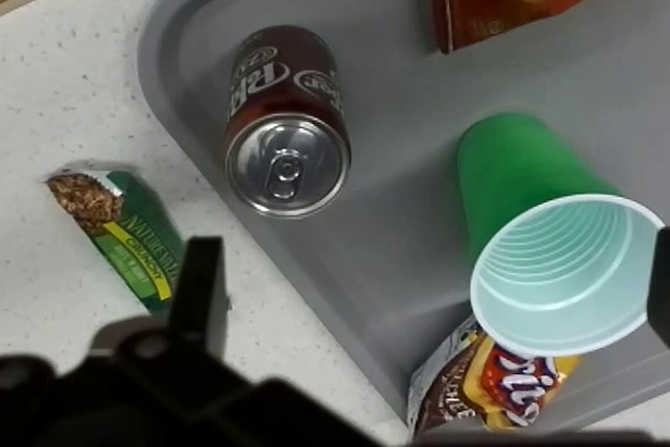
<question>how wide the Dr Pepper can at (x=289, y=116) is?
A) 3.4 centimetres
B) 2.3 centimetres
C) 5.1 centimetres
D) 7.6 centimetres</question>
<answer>C</answer>
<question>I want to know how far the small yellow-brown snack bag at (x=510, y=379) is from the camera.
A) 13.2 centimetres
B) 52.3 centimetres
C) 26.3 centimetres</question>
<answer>B</answer>
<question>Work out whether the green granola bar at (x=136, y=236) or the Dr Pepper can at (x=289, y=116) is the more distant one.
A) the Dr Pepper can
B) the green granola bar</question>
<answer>B</answer>
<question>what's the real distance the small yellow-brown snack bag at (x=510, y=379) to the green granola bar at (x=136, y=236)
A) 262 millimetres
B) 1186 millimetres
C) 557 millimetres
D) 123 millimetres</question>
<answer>A</answer>
